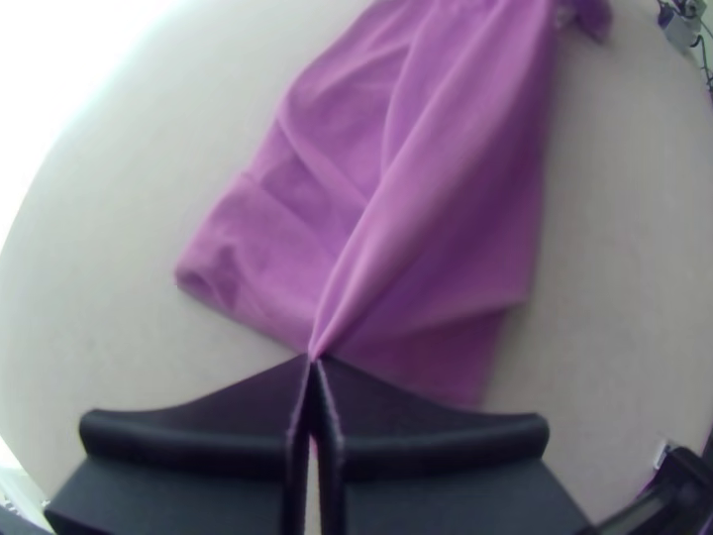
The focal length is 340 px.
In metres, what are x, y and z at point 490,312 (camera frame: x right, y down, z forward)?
(0.083, 0.027, 0.197)

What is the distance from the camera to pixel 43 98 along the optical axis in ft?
0.834

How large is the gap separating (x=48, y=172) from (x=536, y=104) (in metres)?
0.451

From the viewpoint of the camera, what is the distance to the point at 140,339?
195 mm

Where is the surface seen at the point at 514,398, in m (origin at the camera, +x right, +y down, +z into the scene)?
(0.101, 0.080, 0.186)

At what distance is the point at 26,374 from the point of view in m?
0.186

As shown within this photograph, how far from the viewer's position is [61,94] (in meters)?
0.249

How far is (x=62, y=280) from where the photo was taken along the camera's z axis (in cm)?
20.4

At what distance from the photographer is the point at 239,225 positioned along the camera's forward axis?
199mm

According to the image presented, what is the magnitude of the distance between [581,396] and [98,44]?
23.58 inches

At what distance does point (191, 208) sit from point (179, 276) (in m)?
0.050

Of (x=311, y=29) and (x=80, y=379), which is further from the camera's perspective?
(x=311, y=29)

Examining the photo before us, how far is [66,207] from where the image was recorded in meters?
0.217

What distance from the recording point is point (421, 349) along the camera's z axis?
190 mm

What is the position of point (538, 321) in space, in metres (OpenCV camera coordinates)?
(0.118, 0.033, 0.196)

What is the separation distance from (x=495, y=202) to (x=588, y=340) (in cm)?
11.5

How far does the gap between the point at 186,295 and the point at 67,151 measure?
0.711 ft

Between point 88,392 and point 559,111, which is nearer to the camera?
point 88,392

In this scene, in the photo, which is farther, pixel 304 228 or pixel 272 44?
pixel 272 44

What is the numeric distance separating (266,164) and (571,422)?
0.882 feet

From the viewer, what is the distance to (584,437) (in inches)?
7.02
